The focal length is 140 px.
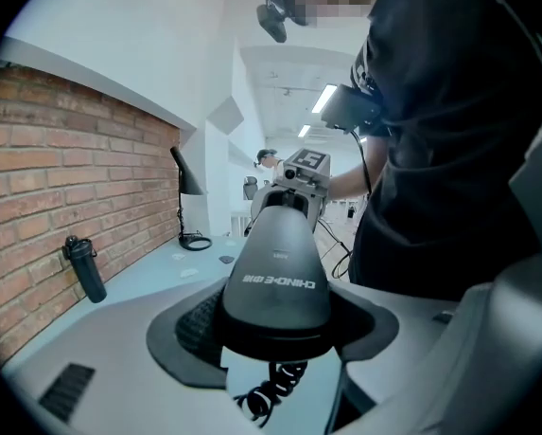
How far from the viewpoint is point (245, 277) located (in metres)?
0.091

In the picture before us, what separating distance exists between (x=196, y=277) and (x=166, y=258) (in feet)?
0.749

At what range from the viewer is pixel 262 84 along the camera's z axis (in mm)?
2309

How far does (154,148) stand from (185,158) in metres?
0.227

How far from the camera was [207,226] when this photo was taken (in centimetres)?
89.5

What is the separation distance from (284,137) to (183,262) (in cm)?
569.5

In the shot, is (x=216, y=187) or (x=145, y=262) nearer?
(x=145, y=262)

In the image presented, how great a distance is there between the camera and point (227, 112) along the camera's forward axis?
2.665ft

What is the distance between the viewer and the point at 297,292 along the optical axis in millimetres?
81

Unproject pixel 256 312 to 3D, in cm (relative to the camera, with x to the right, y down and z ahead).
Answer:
(-0.8, 5.2, 7.1)

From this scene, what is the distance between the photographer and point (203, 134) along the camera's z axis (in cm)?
74.5

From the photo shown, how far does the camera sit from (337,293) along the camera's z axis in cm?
8.3

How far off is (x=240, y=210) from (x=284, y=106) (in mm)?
3397

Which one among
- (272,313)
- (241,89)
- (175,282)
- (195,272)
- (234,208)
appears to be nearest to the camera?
(272,313)

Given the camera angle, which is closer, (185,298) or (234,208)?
(185,298)

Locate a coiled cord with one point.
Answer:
[272,390]

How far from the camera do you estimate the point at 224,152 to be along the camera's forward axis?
106.5 centimetres

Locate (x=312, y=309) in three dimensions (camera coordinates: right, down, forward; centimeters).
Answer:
(2.3, 5.3, 7.3)
